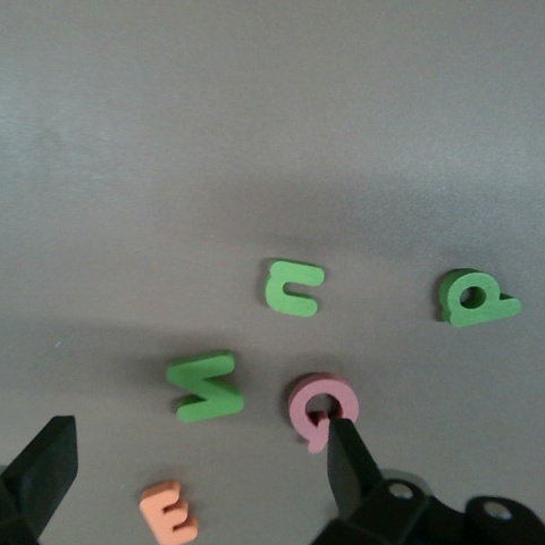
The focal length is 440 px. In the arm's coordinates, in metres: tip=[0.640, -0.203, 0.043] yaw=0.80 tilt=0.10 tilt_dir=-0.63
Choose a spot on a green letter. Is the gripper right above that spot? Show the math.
Green letter: at (207, 388)
Spot straight below the gripper: (206, 394)
Error right in the image ≈ 0.001 m
Error up in the image ≈ 0.002 m
Image right, in the arm's axes = (cos(yaw), sin(yaw)) = (cos(0.80), sin(0.80)) = (0.697, 0.717)
Image up, in the arm's axes = (-sin(yaw), cos(yaw)) = (-0.717, 0.697)
Move = error right × image right + error up × image up = 0.001 × (0.697, 0.717) + 0.002 × (-0.717, 0.697) = (-0.001, 0.002) m
New position = tip + move = (0.640, -0.203) + (-0.001, 0.002) = (0.639, -0.201) m
Length of the move = √((-0.001)² + 0.002²) = 0.002 m
Lined up (within 0.02 m)? 0.002 < 0.02, so yes
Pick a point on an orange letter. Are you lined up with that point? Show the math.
Orange letter: at (169, 511)
Spot straight below the gripper: (206, 394)
Error right in the image ≈ -0.020 m
Error up in the image ≈ -0.065 m
Image right, in the arm's axes = (cos(yaw), sin(yaw)) = (cos(0.80), sin(0.80)) = (0.697, 0.717)
Image up, in the arm's axes = (-sin(yaw), cos(yaw)) = (-0.717, 0.697)
Move = error right × image right + error up × image up = -0.020 × (0.697, 0.717) + (-0.065) × (-0.717, 0.697) = (0.033, -0.060) m
New position = tip + move = (0.640, -0.203) + (0.033, -0.060) = (0.673, -0.263) m
Length of the move = √(0.033² + (-0.060)²) = 0.068 m
Lined up (within 0.02 m)? 0.068 ≥ 0.02, so no
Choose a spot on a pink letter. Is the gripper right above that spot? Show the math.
Pink letter: at (323, 407)
Spot straight below the gripper: (206, 394)
Error right in the image ≈ 0.056 m
Error up in the image ≈ -0.012 m
Image right, in the arm's axes = (cos(yaw), sin(yaw)) = (cos(0.80), sin(0.80)) = (0.697, 0.717)
Image up, in the arm's axes = (-sin(yaw), cos(yaw)) = (-0.717, 0.697)
Move = error right × image right + error up × image up = 0.056 × (0.697, 0.717) + (-0.012) × (-0.717, 0.697) = (0.048, 0.032) m
New position = tip + move = (0.640, -0.203) + (0.048, 0.032) = (0.688, -0.171) m
Length of the move = √(0.048² + 0.032²) = 0.058 m
Lined up (within 0.02 m)? 0.058 ≥ 0.02, so no
